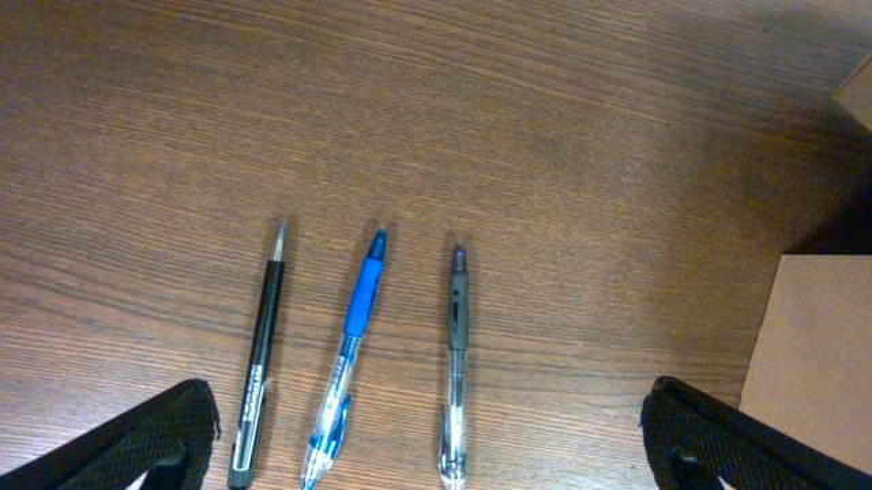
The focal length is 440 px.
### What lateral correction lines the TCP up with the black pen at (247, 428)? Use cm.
left by 9.5 cm

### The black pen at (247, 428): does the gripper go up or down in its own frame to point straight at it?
down

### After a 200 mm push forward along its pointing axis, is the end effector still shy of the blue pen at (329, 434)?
no

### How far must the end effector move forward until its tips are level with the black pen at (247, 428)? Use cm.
8.7 cm

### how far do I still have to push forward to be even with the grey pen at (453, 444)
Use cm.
9.2 cm

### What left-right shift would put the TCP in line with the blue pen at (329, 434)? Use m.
left by 0.055 m

